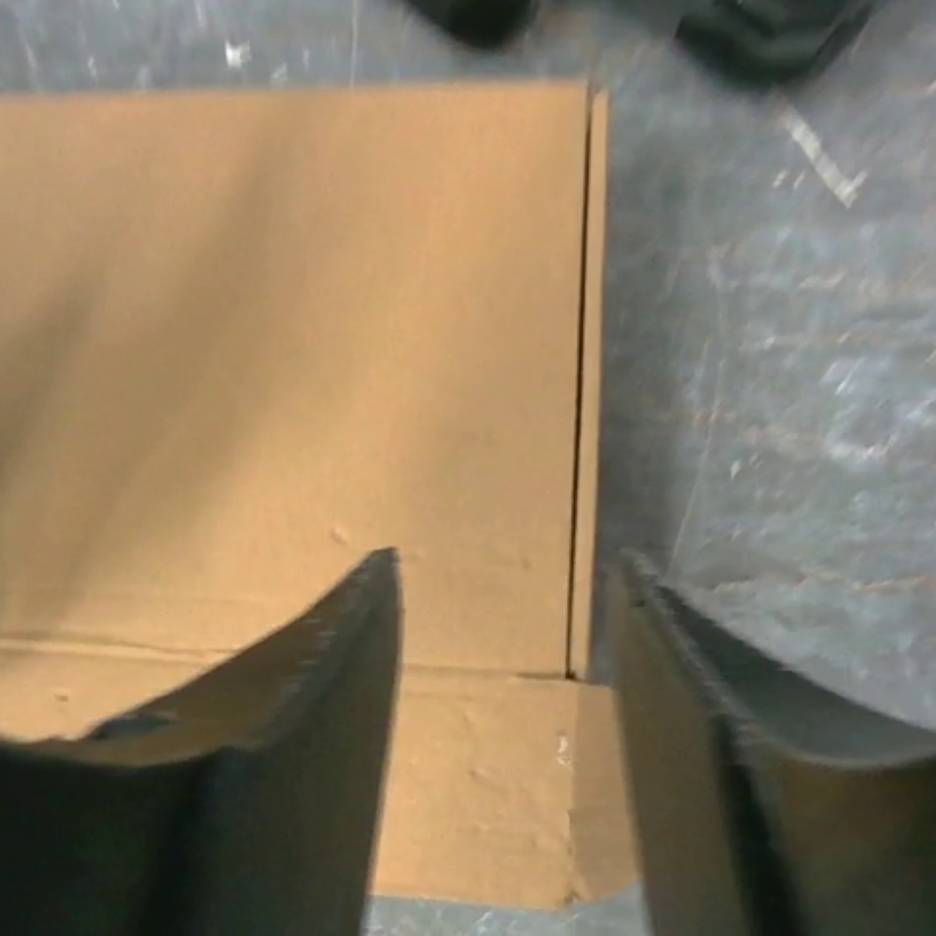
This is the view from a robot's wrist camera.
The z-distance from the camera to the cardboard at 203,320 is 26.3 cm.
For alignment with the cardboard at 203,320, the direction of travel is left.
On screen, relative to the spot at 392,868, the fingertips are higher.
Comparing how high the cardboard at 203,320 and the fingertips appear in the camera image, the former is higher.
